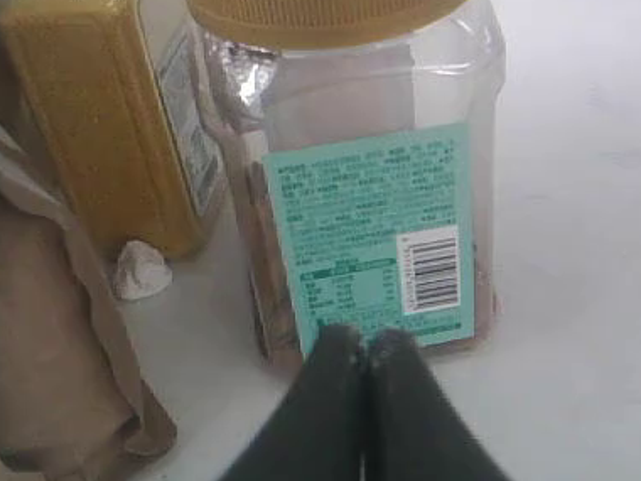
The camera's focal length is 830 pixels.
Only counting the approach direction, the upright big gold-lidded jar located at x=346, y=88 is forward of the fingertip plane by 13.3 centimeters.
